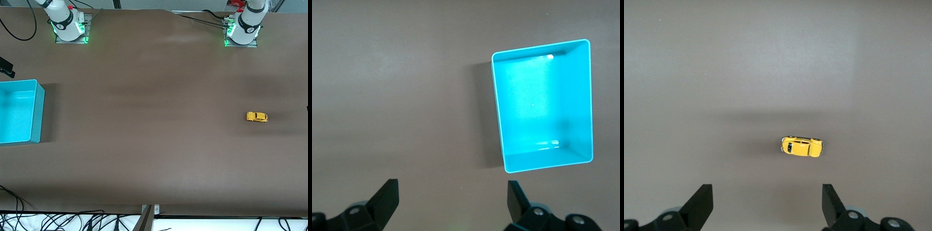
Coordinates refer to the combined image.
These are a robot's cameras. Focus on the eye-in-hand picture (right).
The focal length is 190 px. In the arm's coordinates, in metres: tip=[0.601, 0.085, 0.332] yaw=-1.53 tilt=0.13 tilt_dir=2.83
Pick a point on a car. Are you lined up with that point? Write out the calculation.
Car: pixel (800, 146)
Where the gripper would land: (781, 113)
Error right in the picture ~ 0.049 m
Error up in the picture ~ -0.076 m
Picture right, in the arm's axes = (cos(yaw), sin(yaw)) = (cos(-1.53), sin(-1.53)) = (0.041, -0.999)
Picture up, in the arm's axes = (-sin(yaw), cos(yaw)) = (0.999, 0.041)
Move = error right * picture right + error up * picture up = 0.049 * (0.041, -0.999) + (-0.076) * (0.999, 0.041) = (-0.074, -0.052) m
Target = tip + move = (0.601, 0.085) + (-0.074, -0.052) = (0.527, 0.033) m
Distance to move = sqrt((-0.074)**2 + (-0.052)**2) = 0.090 m
Lined up (within 0.02 m)? 0.090 >= 0.02, so no
